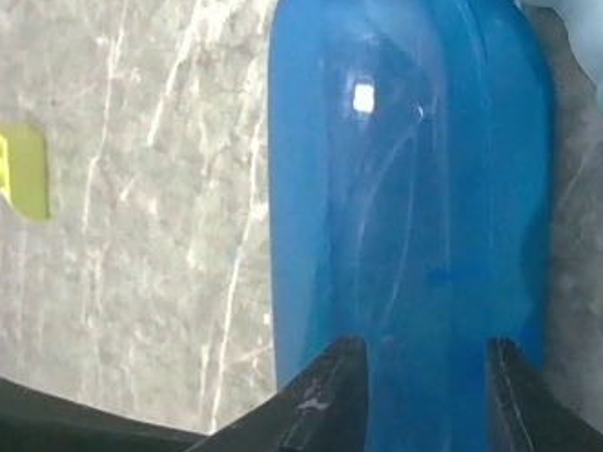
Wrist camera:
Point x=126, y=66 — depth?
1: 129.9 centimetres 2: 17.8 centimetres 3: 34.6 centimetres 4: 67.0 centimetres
3: 34.6 centimetres
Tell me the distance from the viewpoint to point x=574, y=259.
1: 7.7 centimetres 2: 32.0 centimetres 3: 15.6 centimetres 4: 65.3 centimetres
3: 15.6 centimetres
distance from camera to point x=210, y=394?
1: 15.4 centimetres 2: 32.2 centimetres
2: 32.2 centimetres
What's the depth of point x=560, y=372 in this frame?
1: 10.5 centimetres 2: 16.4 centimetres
2: 16.4 centimetres
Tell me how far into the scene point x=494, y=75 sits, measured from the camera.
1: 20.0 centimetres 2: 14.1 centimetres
2: 14.1 centimetres
